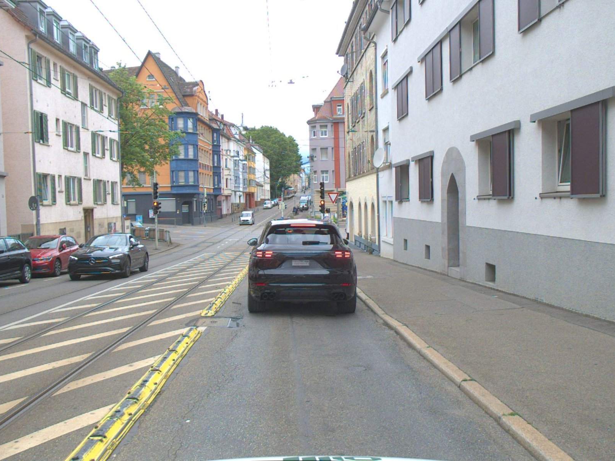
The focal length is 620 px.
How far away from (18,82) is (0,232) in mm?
7573

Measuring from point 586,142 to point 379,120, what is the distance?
19912mm

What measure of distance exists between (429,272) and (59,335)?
12084mm

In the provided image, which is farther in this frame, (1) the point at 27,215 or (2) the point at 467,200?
(1) the point at 27,215

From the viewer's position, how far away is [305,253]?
10.4m

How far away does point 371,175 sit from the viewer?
3133 centimetres

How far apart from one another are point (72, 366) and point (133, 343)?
4.74 ft

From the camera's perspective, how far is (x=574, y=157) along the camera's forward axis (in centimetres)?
926

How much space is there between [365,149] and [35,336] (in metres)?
25.7

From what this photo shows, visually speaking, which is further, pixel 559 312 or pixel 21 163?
pixel 21 163

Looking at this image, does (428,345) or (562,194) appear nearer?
(428,345)

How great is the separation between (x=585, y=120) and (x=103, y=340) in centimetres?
758

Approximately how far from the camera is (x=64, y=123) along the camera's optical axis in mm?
34308

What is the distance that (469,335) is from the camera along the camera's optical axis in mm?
8591

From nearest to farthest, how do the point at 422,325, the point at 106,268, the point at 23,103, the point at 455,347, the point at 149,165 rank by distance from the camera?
the point at 455,347
the point at 422,325
the point at 106,268
the point at 23,103
the point at 149,165

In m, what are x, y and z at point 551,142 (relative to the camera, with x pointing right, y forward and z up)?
(4.16, 10.61, 1.43)

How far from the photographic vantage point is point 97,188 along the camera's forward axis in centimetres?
3986

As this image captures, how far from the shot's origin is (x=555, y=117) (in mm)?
9906

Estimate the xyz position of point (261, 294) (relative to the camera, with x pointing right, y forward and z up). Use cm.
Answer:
(-78, 1049, -104)

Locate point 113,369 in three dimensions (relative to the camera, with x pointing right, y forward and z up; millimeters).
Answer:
(-2152, 6866, -1475)

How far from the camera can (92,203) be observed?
38899 millimetres

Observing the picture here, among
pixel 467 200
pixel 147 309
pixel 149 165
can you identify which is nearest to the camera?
pixel 147 309

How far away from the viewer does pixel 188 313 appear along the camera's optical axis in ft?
38.1
